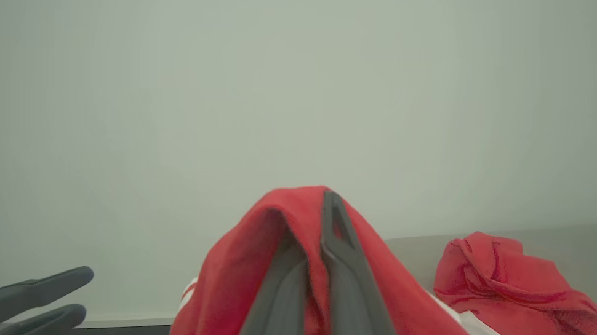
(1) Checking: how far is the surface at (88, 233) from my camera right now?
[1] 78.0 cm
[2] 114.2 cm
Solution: 1
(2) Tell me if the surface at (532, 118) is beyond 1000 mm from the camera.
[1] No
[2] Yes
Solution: 1
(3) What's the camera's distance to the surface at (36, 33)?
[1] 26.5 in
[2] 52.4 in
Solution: 1
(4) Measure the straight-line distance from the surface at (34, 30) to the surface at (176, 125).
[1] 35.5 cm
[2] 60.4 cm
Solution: 1
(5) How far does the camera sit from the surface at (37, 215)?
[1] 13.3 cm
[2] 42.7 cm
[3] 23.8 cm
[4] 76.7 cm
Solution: 4
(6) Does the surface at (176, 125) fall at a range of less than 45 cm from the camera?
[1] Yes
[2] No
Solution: 2
